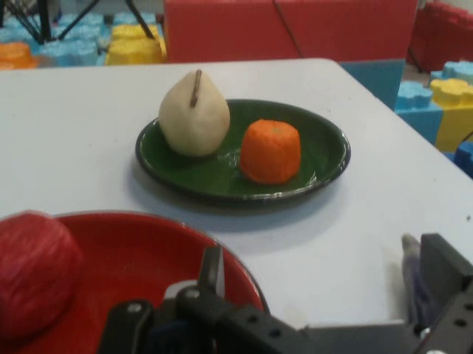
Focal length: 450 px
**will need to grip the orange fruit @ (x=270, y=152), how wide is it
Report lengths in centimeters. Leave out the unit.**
6.1

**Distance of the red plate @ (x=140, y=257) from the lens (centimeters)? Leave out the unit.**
34.9

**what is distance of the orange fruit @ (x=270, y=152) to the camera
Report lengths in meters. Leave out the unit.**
0.439

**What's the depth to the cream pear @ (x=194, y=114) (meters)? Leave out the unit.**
0.457

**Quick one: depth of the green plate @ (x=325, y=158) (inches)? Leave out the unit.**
19.1

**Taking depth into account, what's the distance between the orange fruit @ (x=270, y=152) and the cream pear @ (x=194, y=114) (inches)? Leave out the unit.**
3.5

